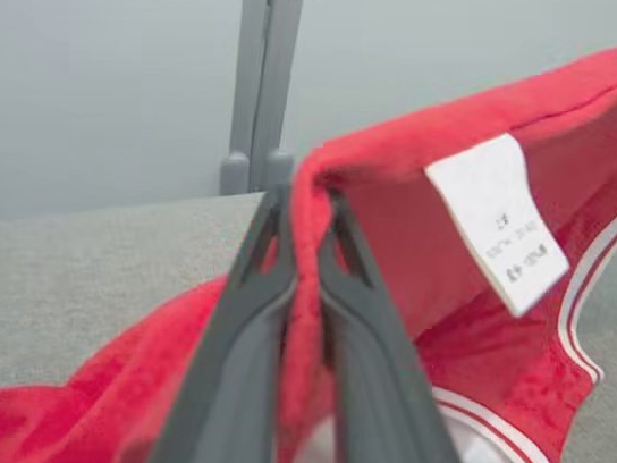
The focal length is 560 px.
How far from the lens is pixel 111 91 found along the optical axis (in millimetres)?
600

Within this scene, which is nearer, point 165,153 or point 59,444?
point 59,444

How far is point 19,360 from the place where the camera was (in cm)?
24.9

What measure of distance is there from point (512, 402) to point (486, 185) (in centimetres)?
20.5

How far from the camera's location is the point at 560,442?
0.892ft

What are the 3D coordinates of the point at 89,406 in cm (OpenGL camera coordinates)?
(-8.8, -7.0, -22.5)

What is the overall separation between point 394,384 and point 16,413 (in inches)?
8.05

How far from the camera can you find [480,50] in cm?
80.1

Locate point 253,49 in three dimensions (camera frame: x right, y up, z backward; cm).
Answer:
(-6.5, 21.9, -64.5)

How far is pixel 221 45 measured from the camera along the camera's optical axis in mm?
629

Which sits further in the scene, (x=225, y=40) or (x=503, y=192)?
(x=225, y=40)

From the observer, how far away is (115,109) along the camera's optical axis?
0.615 metres

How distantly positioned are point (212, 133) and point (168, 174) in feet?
0.253

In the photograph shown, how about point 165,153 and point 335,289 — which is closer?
point 335,289

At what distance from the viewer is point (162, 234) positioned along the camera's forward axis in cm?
34.3

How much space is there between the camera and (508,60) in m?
0.839

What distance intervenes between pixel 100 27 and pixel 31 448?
18.40 inches

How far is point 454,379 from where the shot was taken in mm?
280

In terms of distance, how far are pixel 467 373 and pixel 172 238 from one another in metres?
0.184

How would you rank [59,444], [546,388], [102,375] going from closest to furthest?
[59,444] → [102,375] → [546,388]

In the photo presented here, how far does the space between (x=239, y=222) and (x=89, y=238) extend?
0.095 m

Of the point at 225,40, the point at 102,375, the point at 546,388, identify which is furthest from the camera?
the point at 225,40

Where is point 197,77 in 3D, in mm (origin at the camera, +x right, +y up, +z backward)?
(-130, 183, -639)
